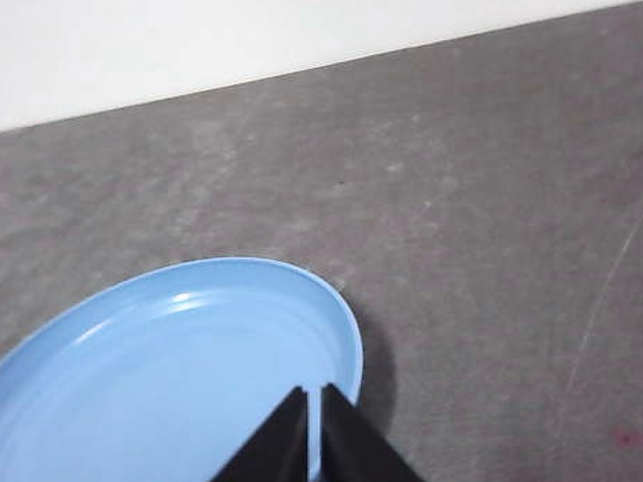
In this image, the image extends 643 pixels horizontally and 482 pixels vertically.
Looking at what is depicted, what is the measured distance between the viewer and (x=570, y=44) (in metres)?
0.581

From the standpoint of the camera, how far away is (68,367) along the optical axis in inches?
13.11

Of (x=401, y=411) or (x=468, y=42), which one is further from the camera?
(x=468, y=42)

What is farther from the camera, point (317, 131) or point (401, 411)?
point (317, 131)

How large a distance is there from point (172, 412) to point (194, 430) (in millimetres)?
20

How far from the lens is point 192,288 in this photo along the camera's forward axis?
14.17 inches

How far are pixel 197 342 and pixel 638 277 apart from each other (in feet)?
0.738

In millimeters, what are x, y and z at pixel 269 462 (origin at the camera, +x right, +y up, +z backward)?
(-8, -32, -89)

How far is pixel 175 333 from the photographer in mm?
343

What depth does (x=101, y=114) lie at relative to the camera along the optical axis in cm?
76.1

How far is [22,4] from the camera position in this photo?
0.704 metres

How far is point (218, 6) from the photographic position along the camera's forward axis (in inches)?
26.93

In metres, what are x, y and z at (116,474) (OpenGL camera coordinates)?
(-0.091, -0.104, -0.274)

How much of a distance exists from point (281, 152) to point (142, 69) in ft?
0.951

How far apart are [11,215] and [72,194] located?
0.183 feet

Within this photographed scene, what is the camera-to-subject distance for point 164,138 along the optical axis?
2.081ft

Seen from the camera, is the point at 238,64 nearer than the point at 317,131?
No
